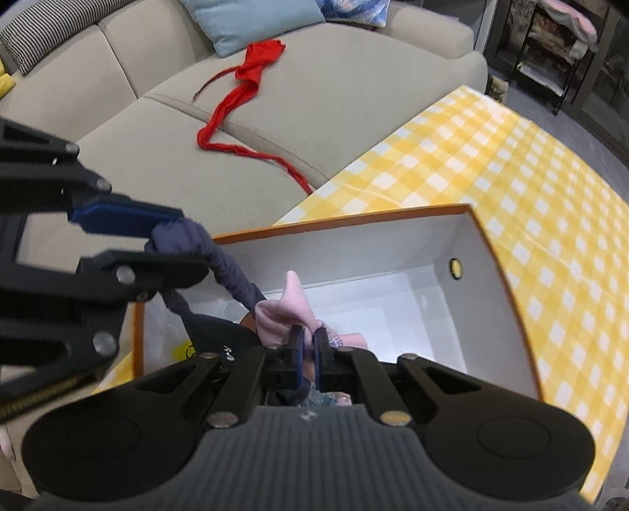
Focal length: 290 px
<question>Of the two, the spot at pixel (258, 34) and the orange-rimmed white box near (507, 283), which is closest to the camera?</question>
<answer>the orange-rimmed white box near (507, 283)</answer>
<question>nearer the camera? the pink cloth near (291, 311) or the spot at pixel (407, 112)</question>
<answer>the pink cloth near (291, 311)</answer>
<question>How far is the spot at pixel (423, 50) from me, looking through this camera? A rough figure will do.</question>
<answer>0.65 m</answer>
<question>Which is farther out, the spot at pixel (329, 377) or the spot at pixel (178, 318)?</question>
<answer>the spot at pixel (178, 318)</answer>
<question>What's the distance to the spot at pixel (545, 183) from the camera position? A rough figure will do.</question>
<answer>0.39 m</answer>
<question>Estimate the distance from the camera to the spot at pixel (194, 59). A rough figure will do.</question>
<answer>0.63 m</answer>
